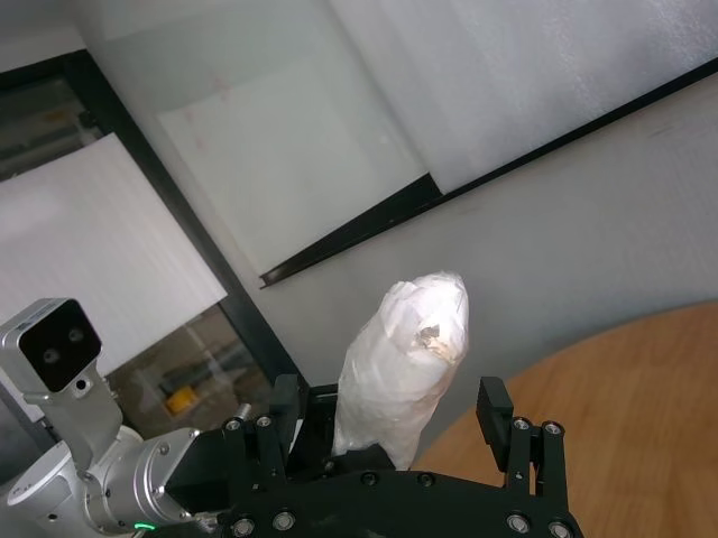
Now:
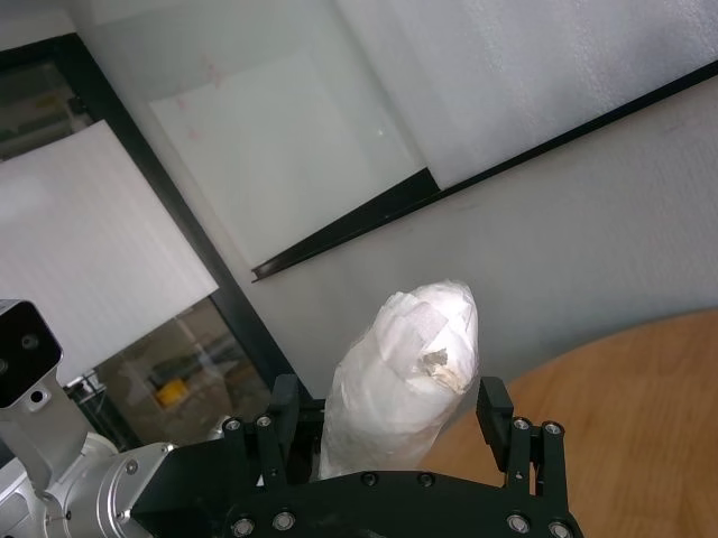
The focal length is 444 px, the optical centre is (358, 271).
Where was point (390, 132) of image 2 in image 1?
[393, 140]
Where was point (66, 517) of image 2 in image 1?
[106, 494]
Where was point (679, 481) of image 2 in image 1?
[668, 461]
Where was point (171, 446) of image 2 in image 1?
[197, 431]
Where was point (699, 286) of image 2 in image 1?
[691, 281]
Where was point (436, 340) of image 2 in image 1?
[431, 318]
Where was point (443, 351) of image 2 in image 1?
[437, 326]
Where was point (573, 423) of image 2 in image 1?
[571, 413]
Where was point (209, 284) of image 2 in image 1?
[217, 291]
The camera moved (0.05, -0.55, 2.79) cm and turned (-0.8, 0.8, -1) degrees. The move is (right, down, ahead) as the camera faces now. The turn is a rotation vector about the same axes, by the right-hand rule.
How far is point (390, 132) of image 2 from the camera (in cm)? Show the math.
Same point in image 1: (393, 140)
Lens distortion: small
Without the rotation = (393, 140) rotated by (0.8, -0.8, 1) degrees = (389, 134)
Shift in y = 134 - 132 = 2 px, too small to triangulate
Depth ≈ 75.8 cm
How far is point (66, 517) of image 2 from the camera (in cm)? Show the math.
Same point in image 1: (106, 494)
Lens distortion: small
Without the rotation = (106, 494) rotated by (0.8, -0.8, 1) degrees = (96, 484)
Shift in y = 484 - 517 = -33 px
Pixels from centre = 484 - 271 = 213 px
Depth = (focal length · move down - pixels from centre · move ahead) / shift = (444 · (-0.55) - 213 · 2.79) / (-33) = (-244.2 - 594.27) / (-33) = -838.47 / (-33) = 25.4 cm
